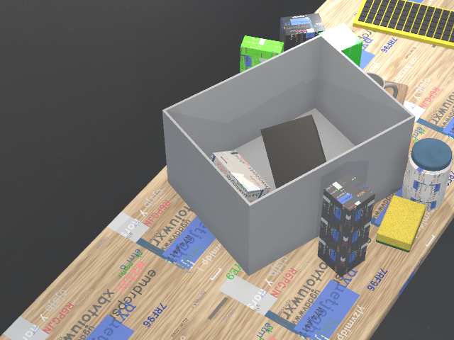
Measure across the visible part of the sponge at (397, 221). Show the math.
True size ≈ 7.3 cm
Edge pixels: (384, 216), (417, 230)
Size in pixels = √((417 - 384)² + (230 - 216)²) = 36 px
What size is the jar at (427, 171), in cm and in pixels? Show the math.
True size ≈ 13.8 cm
Edge pixels: (420, 203), (435, 138)
Size in pixels = √((435 - 420)² + (203 - 138)²) = 67 px
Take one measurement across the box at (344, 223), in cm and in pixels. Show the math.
True size ≈ 9.4 cm
Edge pixels: (320, 220), (369, 228)
Size in pixels = √((369 - 320)² + (228 - 220)²) = 50 px
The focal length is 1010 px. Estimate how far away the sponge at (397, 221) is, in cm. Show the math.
Distance = focal length · true size / size in pixels = 1010 · 7.3 / 36 = 204.8 cm
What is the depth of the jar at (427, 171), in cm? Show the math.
Distance = focal length · true size / size in pixels = 1010 · 13.8 / 67 = 208.0 cm
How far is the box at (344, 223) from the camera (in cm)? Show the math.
Distance = focal length · true size / size in pixels = 1010 · 9.4 / 50 = 189.9 cm
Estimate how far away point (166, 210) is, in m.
2.12
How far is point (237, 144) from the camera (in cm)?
222.2
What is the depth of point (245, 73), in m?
2.08
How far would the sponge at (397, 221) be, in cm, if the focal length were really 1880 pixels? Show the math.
Distance = focal length · true size / size in pixels = 1880 · 7.3 / 36 = 381.2 cm
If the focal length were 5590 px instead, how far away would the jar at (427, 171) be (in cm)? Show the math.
Distance = focal length · true size / size in pixels = 5590 · 13.8 / 67 = 1151.4 cm
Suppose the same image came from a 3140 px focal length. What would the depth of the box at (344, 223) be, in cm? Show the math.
Distance = focal length · true size / size in pixels = 3140 · 9.4 / 50 = 590.3 cm
